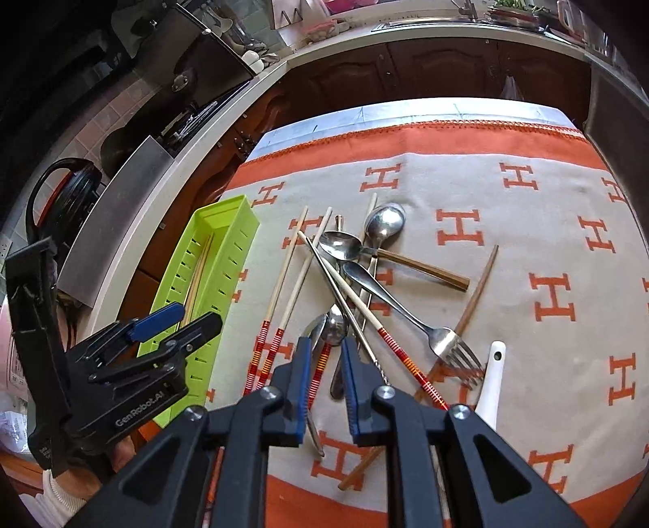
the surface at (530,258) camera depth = 16.7 centimetres
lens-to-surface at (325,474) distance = 15.6 centimetres
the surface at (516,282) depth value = 16.6 centimetres
